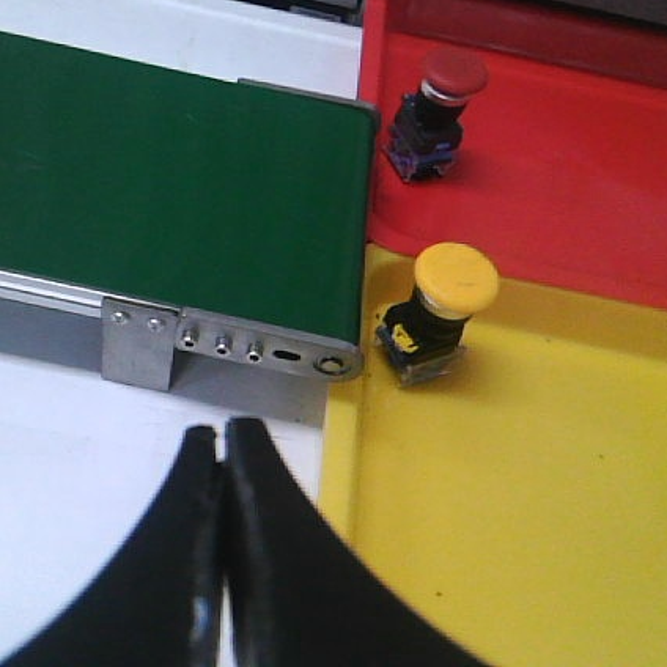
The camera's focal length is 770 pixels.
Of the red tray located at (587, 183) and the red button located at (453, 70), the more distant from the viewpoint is the red tray.
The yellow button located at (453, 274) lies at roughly 345 mm from the camera.
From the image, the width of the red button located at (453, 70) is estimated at 35 mm.
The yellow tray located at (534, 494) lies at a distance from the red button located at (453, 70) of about 226 mm.
